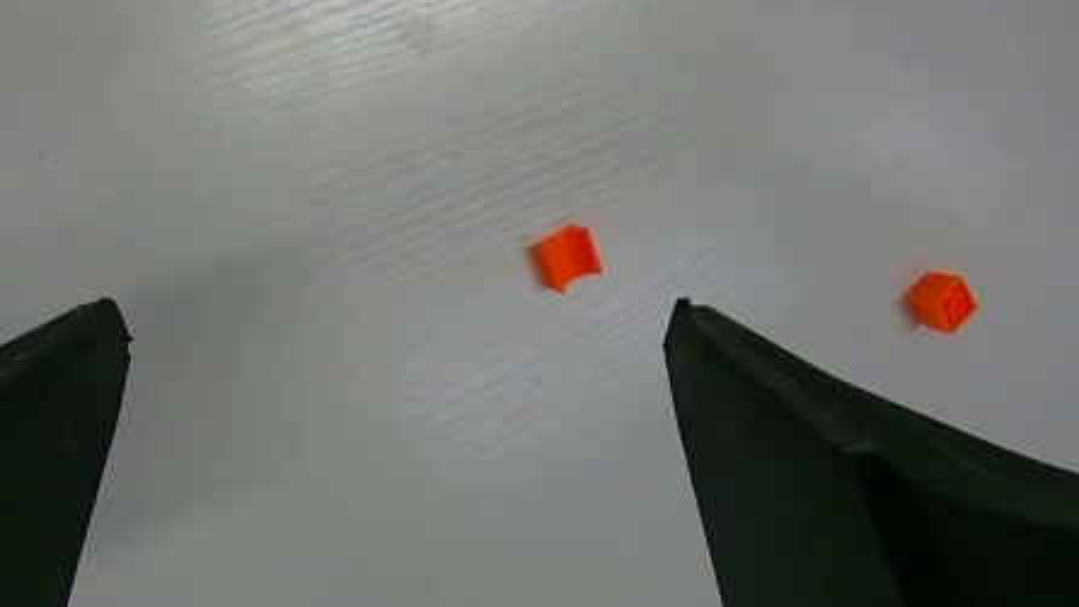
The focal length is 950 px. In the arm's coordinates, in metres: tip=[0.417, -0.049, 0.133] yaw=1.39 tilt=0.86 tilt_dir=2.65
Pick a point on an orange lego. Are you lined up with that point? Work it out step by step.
Orange lego: pixel (939, 298)
Going straight down, the gripper lands at: (263, 247)
Gap right in the image ≈ 0.248 m
Gap up in the image ≈ -0.030 m
Image right, in the arm's axes = (cos(yaw), sin(yaw)) = (cos(1.39), sin(1.39)) = (0.180, 0.984)
Image up, in the arm's axes = (-sin(yaw), cos(yaw)) = (-0.984, 0.180)
Move = gap right × image right + gap up × image up = 0.248 × (0.180, 0.984) + (-0.030) × (-0.984, 0.180) = (0.074, 0.239) m
New position = tip + move = (0.417, -0.049) + (0.074, 0.239) = (0.491, 0.190) m
Distance to move = √(0.074² + 0.239²) = 0.250 m
Lined up (within 0.02 m)? 0.250 ≥ 0.02, so no
